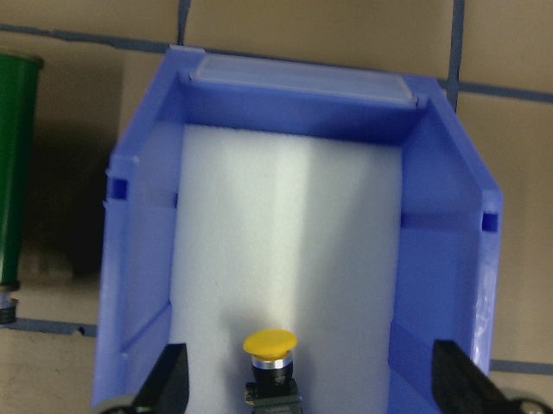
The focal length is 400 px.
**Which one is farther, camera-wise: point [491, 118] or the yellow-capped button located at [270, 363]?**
point [491, 118]

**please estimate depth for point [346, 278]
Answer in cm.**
31.0

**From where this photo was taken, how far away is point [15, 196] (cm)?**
26.5

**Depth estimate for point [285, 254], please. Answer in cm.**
30.8

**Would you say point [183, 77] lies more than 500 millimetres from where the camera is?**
no

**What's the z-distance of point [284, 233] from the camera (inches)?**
12.1

